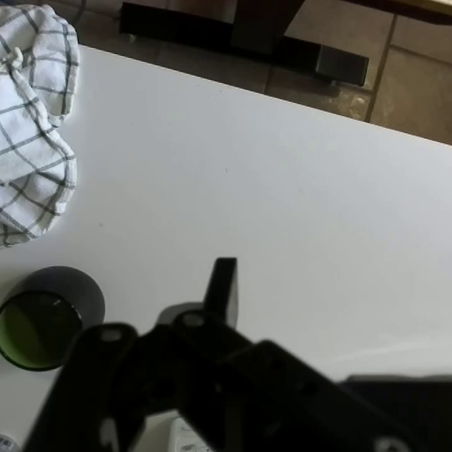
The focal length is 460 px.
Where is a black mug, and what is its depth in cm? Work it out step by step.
Pixel: (54, 305)
Edge pixels: (5, 359), (86, 275)
Apparent span = sqrt((86 - 5)**2 + (359 - 275)**2) = 117 px
Actual span ~ 12.1 cm
Distance from the camera = focal length * actual span / apparent span = 460 * 12.1 / 117 = 47.6 cm
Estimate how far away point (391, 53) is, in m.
1.213
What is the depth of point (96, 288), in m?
0.559
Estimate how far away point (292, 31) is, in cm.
118.0
